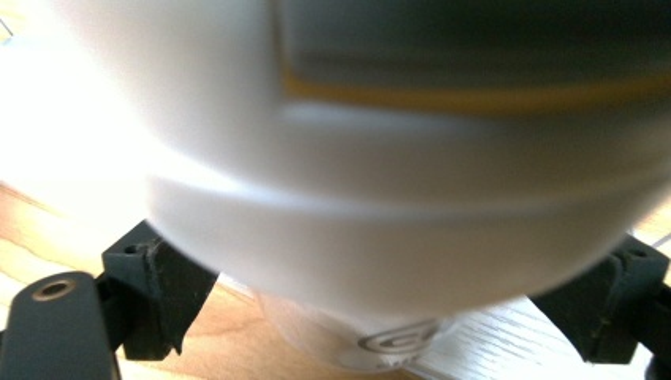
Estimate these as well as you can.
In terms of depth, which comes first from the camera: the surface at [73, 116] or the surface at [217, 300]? The surface at [217, 300]
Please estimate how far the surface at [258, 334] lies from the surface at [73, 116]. 16.2 centimeters
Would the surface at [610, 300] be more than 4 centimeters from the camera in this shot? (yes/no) Yes
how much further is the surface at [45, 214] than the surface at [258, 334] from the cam 3.6 centimeters
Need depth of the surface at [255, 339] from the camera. 13.1 centimeters
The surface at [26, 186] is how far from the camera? 16.1 centimeters
